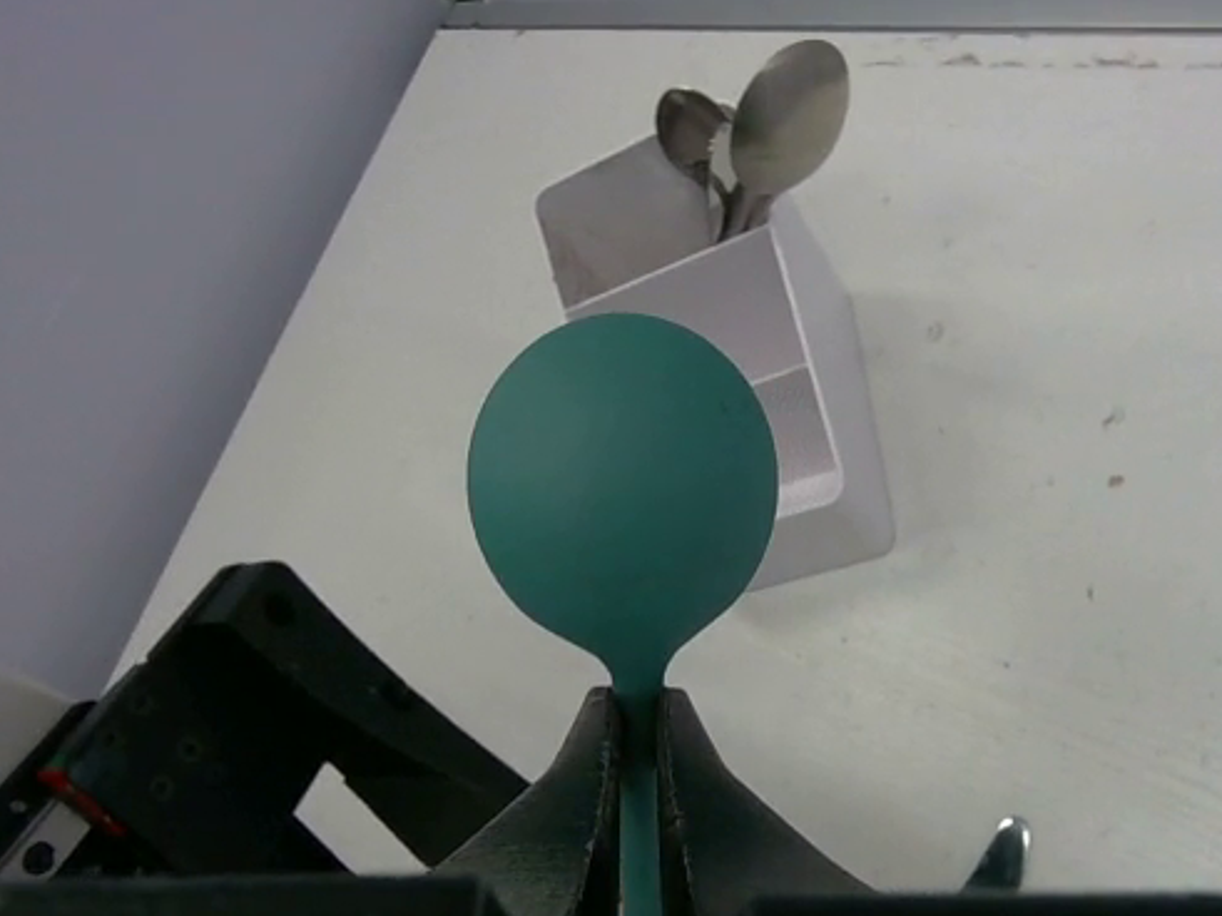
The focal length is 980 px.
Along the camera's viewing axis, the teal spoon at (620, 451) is 128 mm out.
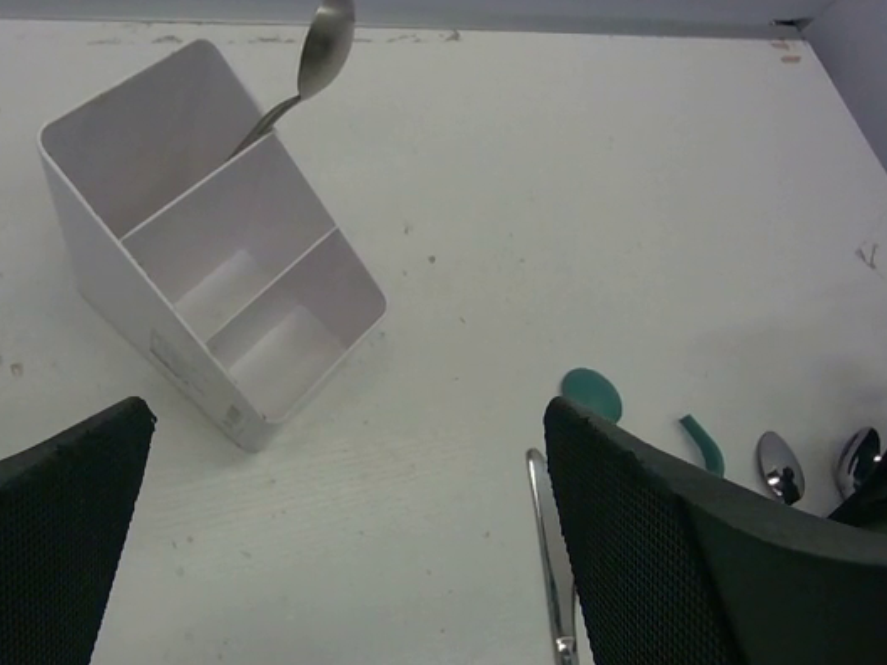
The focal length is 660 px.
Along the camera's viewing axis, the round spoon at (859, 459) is 473 mm out.
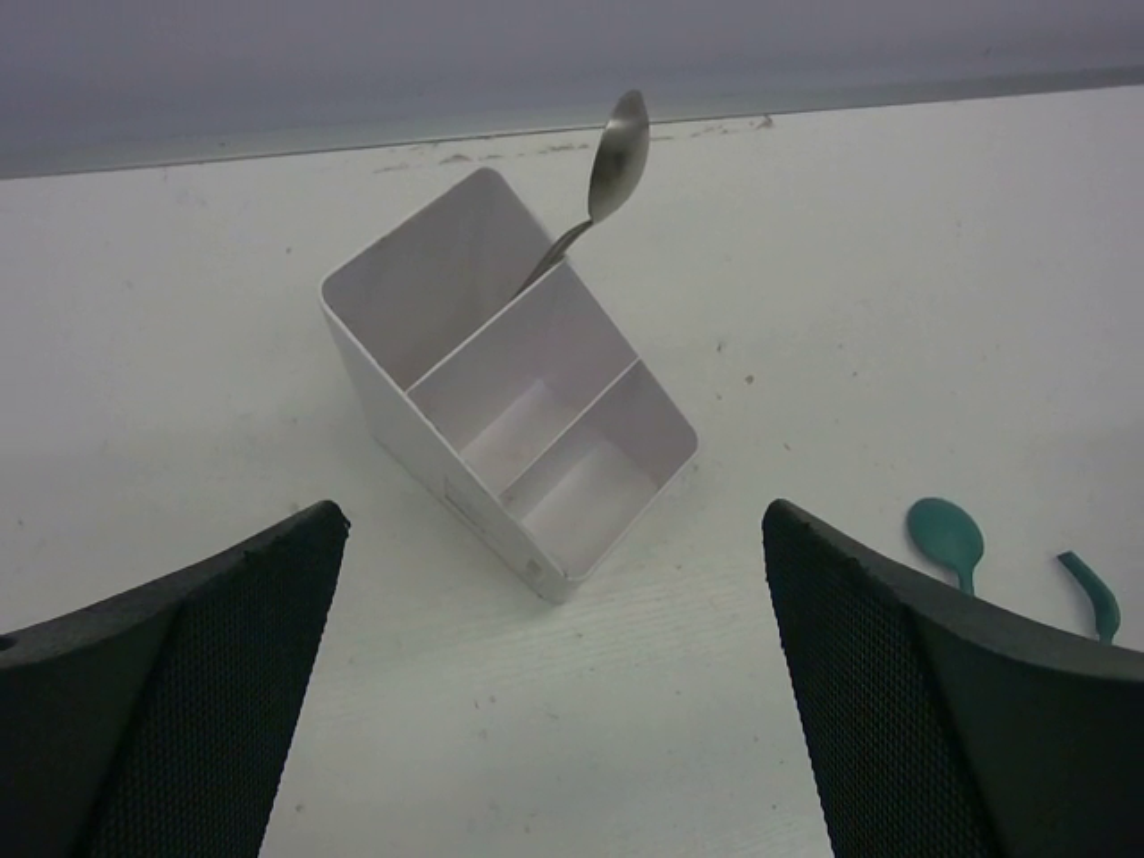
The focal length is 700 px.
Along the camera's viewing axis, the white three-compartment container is 391 mm out.
